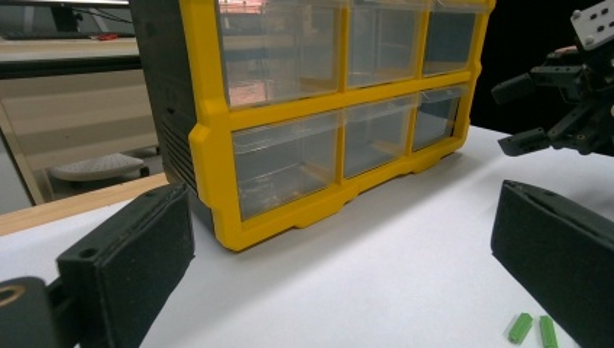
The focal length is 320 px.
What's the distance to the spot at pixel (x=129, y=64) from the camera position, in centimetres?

Close to 89.6 centimetres.

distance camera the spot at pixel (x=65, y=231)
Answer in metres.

Depth: 0.300 metres.

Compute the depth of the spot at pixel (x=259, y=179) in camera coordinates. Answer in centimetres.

The spot at pixel (x=259, y=179) sits about 26.9 centimetres away.

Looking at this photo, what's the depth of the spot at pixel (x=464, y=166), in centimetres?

About 43.7 centimetres.

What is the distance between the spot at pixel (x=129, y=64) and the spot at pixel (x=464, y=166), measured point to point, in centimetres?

I'd say 91.3 centimetres.

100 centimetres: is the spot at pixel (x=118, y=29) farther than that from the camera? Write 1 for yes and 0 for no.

1

